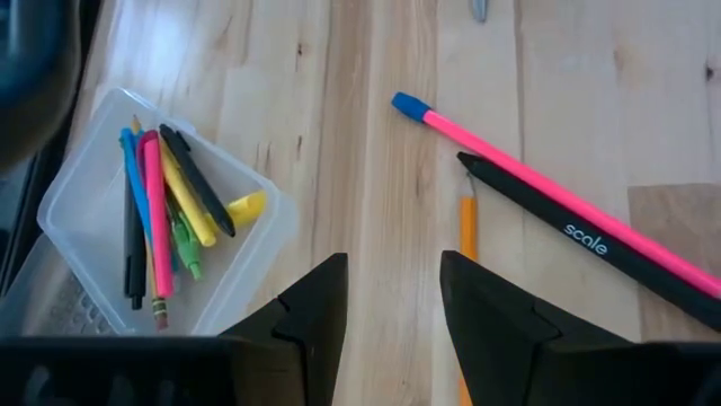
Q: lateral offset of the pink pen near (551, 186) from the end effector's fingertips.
Right: 8 centimeters

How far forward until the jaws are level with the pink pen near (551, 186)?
7 centimeters

